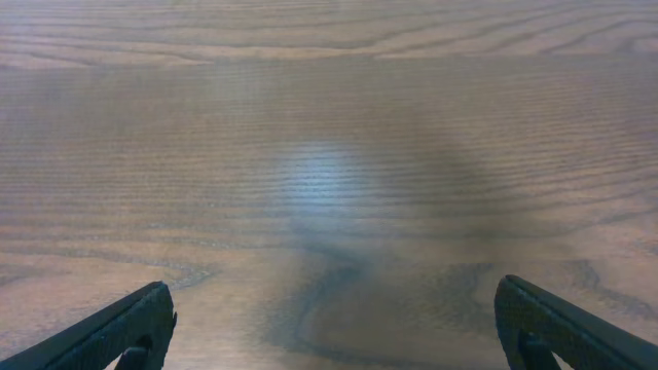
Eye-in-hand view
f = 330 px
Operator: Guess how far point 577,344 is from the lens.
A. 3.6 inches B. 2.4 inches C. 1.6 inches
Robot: B
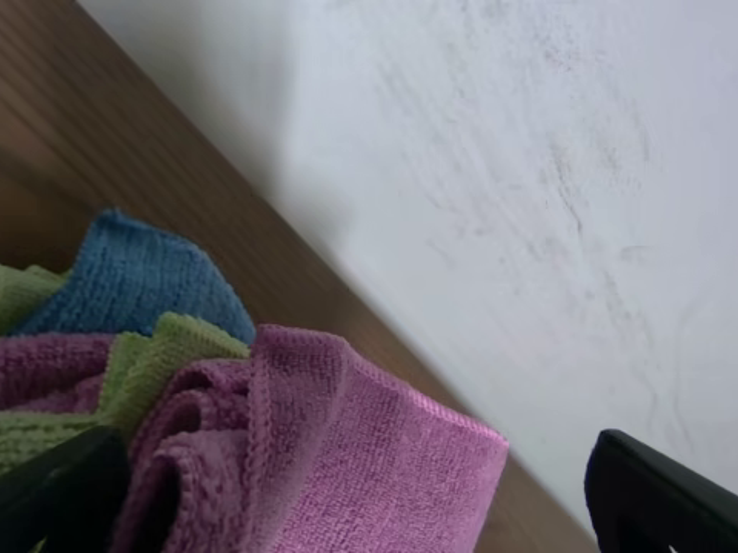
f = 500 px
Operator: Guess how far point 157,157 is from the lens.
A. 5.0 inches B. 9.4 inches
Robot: B
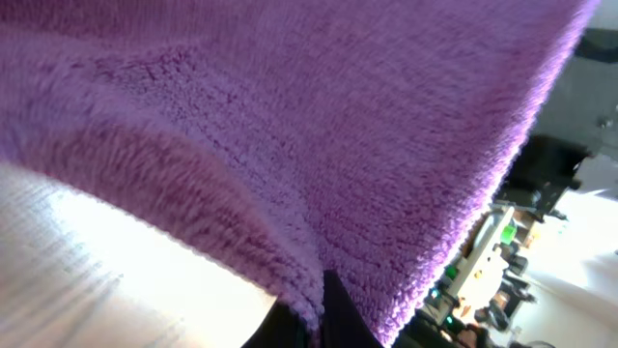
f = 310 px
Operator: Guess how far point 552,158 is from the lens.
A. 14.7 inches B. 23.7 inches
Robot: A
